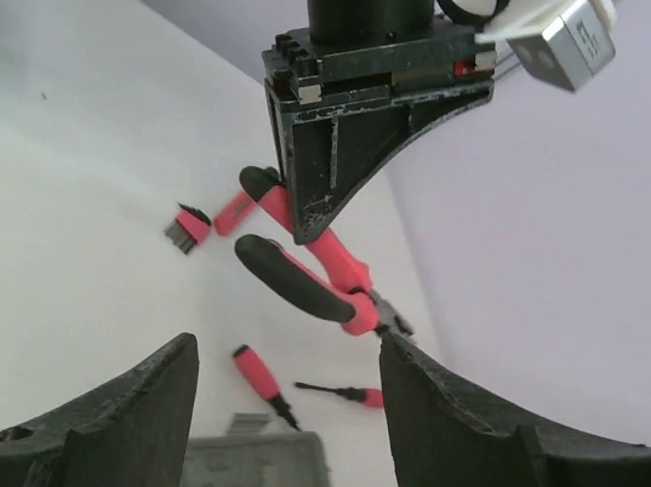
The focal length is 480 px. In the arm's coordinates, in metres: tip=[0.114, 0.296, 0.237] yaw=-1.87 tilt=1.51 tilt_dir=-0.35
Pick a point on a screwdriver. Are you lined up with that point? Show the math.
Screwdriver: pixel (255, 370)
Where the gripper would land if lowered vertically: (31, 476)
Error right in the image ≈ 0.163 m
Error up in the image ≈ 0.119 m
Image right, in the arm's axes = (cos(yaw), sin(yaw)) = (cos(-1.87), sin(-1.87)) = (-0.295, -0.956)
Image up, in the arm's axes = (-sin(yaw), cos(yaw)) = (0.956, -0.295)
Move = error right × image right + error up × image up = 0.163 × (-0.295, -0.956) + 0.119 × (0.956, -0.295) = (0.066, -0.191) m
New position = tip + move = (0.114, 0.296) + (0.066, -0.191) = (0.180, 0.105) m
Length of the move = √(0.066² + (-0.191)²) = 0.202 m
Lined up (within 0.02 m)? 0.202 ≥ 0.02, so no
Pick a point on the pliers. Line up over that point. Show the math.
Pliers: pixel (346, 299)
Where the gripper would land if lowered vertically: (31, 476)
Error right in the image ≈ 0.075 m
Error up in the image ≈ 0.067 m
Image right, in the arm's axes = (cos(yaw), sin(yaw)) = (cos(-1.87), sin(-1.87)) = (-0.295, -0.956)
Image up, in the arm's axes = (-sin(yaw), cos(yaw)) = (0.956, -0.295)
Move = error right × image right + error up × image up = 0.075 × (-0.295, -0.956) + 0.067 × (0.956, -0.295) = (0.042, -0.091) m
New position = tip + move = (0.114, 0.296) + (0.042, -0.091) = (0.156, 0.205) m
Length of the move = √(0.042² + (-0.091)²) = 0.100 m
Lined up already (within 0.02 m)? 0.100 ≥ 0.02, so no
